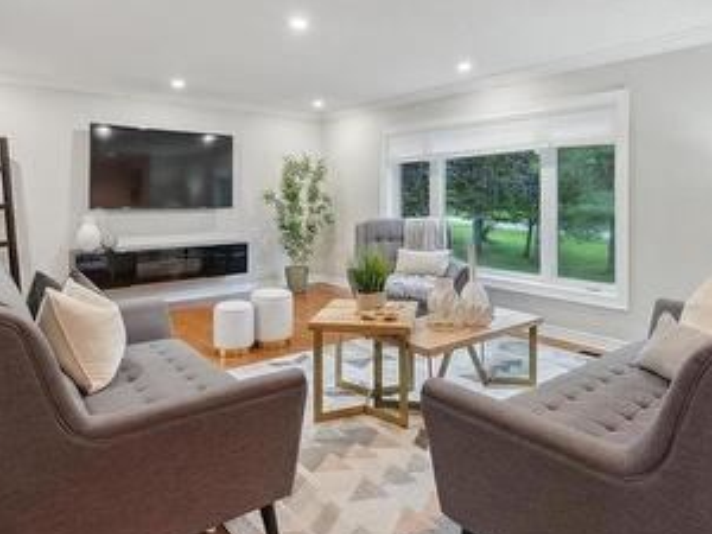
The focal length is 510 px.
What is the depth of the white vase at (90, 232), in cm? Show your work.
Opposite edges: (88, 216), (88, 252)
Physical size ≈ 34.5 cm
Size in the image = 252 - 216 = 36 px
Depth = focal length · physical size / size in the image = 510 · 34.5 / 36 = 488.8 cm
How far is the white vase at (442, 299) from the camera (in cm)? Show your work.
Opposite edges: (445, 277), (439, 326)
Physical size ≈ 27.4 cm
Size in the image = √((445 - 439)² + (326 - 277)²) = 49 px
Depth = focal length · physical size / size in the image = 510 · 27.4 / 49 = 285.2 cm
